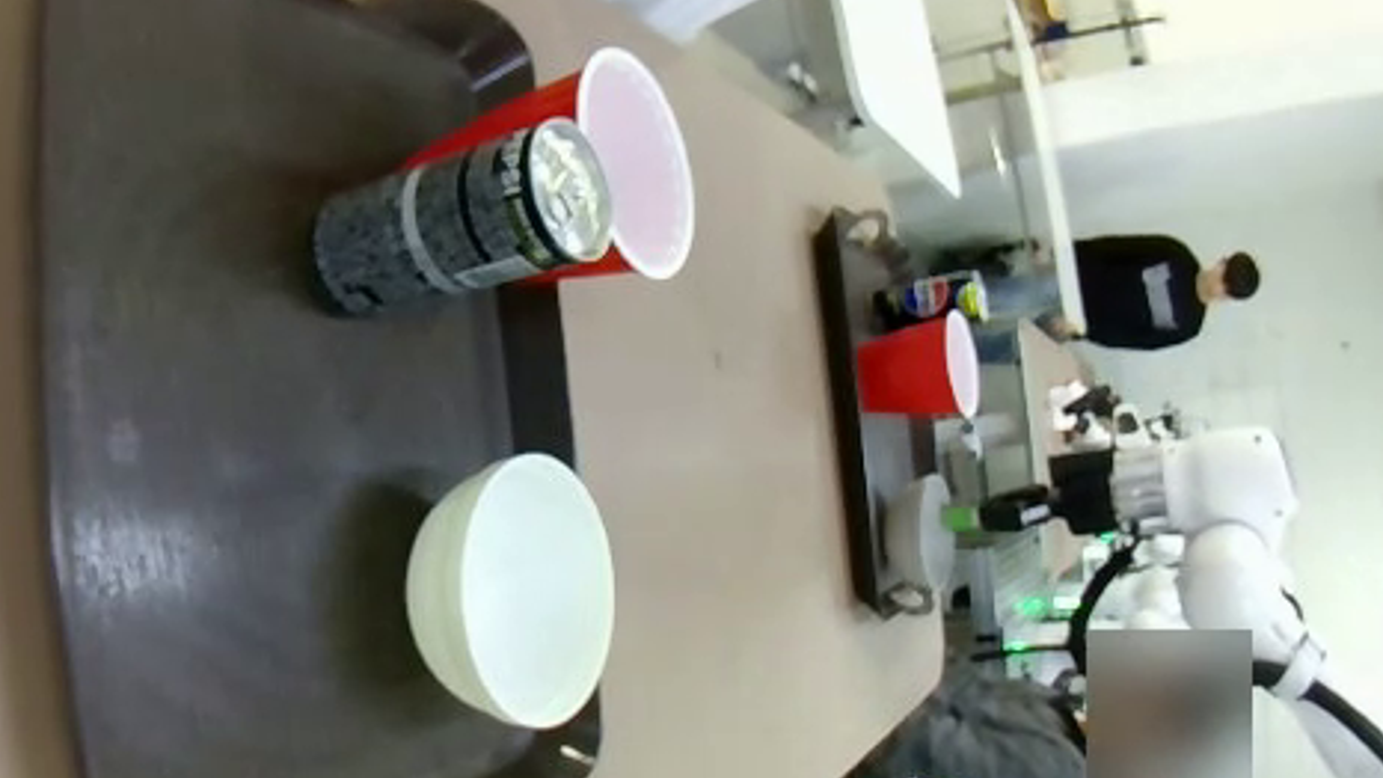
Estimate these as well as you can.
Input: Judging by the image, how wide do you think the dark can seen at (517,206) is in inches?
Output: 1.9in
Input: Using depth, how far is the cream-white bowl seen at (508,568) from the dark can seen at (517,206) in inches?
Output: 5.7in
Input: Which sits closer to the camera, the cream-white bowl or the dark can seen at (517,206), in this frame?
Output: The dark can
